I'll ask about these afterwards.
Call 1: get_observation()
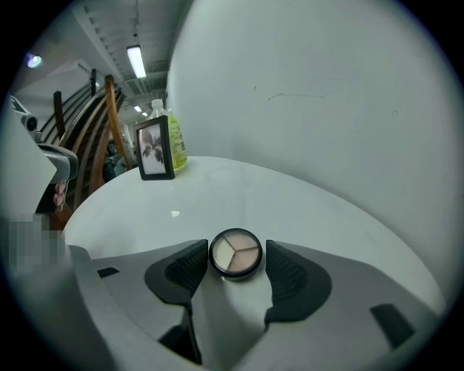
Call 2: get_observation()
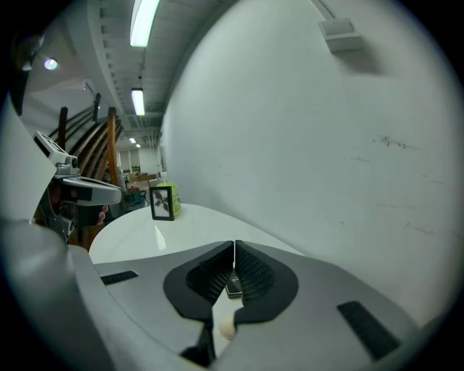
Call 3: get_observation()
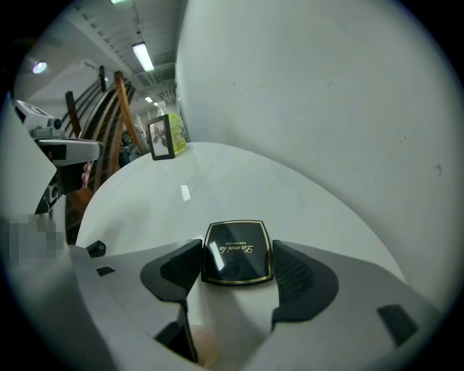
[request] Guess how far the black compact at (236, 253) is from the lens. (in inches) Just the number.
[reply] 4
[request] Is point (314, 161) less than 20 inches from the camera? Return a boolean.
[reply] true
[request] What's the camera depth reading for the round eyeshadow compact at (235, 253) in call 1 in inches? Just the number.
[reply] 4
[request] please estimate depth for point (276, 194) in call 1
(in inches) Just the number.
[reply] 8
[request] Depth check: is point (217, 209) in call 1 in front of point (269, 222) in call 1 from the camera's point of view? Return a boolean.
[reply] false
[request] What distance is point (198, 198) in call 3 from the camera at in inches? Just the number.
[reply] 7
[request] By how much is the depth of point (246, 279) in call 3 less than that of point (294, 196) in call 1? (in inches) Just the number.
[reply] 4
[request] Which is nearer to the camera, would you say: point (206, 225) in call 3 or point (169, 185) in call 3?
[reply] point (206, 225) in call 3
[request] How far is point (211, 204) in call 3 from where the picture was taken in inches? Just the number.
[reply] 7
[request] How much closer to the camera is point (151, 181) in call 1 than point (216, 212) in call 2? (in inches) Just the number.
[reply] 11
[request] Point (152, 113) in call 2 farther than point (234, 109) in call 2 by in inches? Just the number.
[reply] 78
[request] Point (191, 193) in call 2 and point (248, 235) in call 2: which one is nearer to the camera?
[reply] point (248, 235) in call 2
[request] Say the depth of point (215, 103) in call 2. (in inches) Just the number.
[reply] 20
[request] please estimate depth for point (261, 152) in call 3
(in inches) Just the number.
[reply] 13
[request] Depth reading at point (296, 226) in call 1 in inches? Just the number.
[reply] 5
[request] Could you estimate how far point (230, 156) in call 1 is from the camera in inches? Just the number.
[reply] 20
